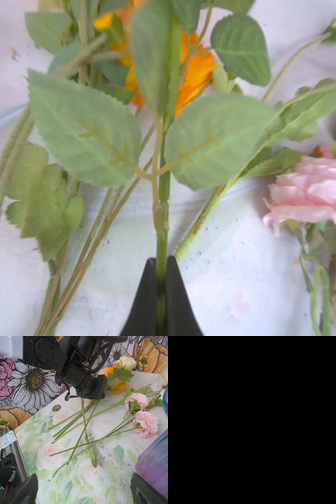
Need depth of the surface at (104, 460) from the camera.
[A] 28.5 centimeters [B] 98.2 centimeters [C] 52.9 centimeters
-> [A]
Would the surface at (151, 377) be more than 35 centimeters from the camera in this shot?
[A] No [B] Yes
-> [B]
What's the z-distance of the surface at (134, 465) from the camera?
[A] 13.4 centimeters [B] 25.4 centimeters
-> [B]
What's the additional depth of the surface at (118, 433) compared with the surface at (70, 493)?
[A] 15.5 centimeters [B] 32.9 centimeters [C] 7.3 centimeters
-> [C]
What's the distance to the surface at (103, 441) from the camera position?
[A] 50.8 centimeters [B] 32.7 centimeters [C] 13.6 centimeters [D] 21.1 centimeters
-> [B]
